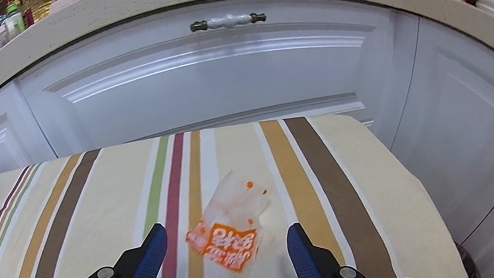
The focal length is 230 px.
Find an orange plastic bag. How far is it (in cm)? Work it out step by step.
Position in the image: (226, 236)
Endpoints: (207, 205), (259, 238)
Span in the image = √((259 - 207)² + (238 - 205)²) = 62 px
Actual span ≈ 4.5 cm
Depth = focal length × actual span / span in the image = 230 × 4.5 / 62 = 16.7 cm
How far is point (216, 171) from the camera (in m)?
0.234
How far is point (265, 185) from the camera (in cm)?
21.0
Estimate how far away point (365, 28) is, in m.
0.360
